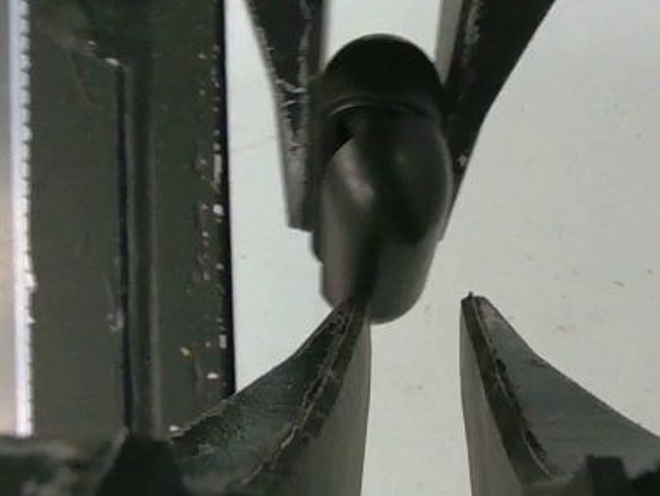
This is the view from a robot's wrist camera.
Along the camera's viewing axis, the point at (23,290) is 0.463 meters out.
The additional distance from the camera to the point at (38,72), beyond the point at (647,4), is 0.073 meters.
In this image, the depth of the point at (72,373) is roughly 0.455 meters.
